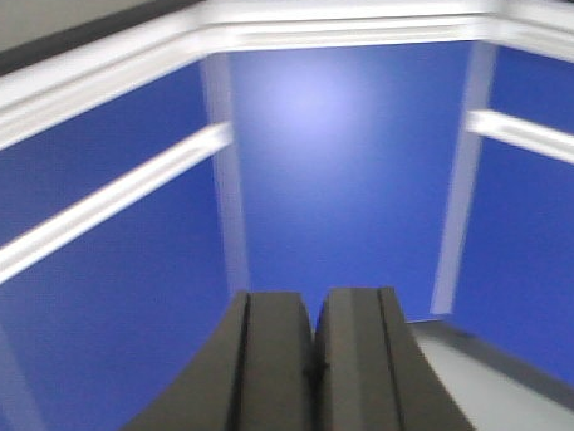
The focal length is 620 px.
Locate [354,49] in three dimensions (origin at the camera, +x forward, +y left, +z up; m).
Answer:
(0.807, -0.090, 0.220)

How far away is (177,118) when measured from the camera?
785 millimetres

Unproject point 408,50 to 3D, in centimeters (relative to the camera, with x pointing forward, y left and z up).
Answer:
(82.0, -16.5, 22.3)

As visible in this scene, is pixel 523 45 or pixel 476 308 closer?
pixel 523 45

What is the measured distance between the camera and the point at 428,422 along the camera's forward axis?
8.3cm

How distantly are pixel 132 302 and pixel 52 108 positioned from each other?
32.9cm

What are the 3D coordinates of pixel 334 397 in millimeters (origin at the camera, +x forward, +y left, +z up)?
(89, -7, -26)

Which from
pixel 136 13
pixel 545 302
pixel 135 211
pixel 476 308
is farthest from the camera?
pixel 476 308

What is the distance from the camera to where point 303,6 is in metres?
0.757

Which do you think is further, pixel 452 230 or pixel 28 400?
pixel 452 230

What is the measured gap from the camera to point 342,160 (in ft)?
3.016

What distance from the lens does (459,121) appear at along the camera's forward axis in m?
0.906

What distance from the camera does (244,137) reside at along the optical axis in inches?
34.11

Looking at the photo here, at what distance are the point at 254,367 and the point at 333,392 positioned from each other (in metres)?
0.015

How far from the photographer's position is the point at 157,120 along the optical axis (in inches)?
29.82

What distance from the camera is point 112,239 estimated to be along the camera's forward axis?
0.776 m

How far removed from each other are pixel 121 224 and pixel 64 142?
14.7 cm

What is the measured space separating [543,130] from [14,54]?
2.188ft

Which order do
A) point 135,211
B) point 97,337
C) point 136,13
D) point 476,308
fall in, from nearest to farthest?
point 136,13
point 135,211
point 97,337
point 476,308

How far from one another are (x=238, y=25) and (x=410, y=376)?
0.721 m

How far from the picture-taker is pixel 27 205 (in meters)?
0.664

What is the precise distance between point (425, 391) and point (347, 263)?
39.03 inches

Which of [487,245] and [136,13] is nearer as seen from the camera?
[136,13]
